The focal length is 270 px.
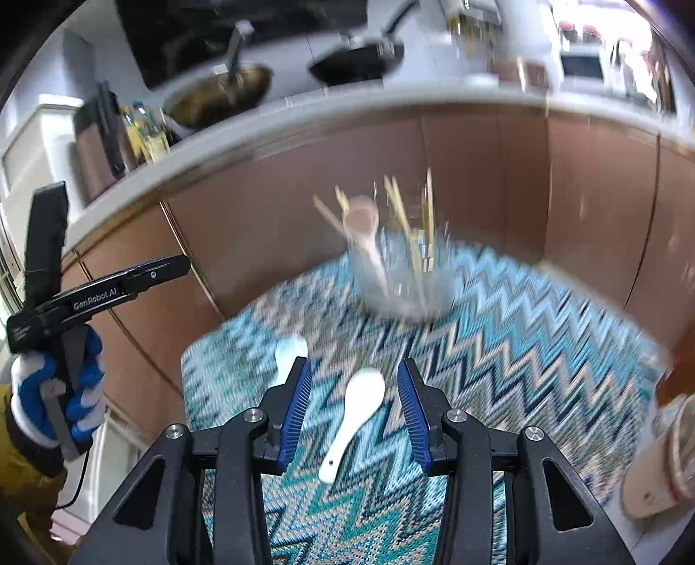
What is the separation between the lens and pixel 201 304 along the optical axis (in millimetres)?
518

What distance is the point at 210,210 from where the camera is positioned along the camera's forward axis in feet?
1.427

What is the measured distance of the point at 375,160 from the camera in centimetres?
51.1

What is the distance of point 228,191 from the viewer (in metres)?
0.432

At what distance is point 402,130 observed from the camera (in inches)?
19.49

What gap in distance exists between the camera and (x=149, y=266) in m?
0.160

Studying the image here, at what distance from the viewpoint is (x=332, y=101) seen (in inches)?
16.19

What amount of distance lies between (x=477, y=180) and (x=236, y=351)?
0.712 m

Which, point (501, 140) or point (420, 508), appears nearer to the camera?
point (420, 508)

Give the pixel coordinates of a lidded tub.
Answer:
[660, 456]

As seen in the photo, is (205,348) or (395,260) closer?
(395,260)

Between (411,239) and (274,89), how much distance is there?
3.073 feet

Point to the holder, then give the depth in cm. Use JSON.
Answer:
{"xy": [400, 278], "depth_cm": 33.2}

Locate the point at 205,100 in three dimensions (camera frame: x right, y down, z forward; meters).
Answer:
(-0.365, -0.483, 0.450)

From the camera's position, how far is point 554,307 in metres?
0.319

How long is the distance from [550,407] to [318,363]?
0.974 feet

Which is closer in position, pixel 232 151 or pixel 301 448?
pixel 301 448

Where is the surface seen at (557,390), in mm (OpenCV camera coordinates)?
(231, 107, 223)

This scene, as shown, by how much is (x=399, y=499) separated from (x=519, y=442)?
0.624 feet
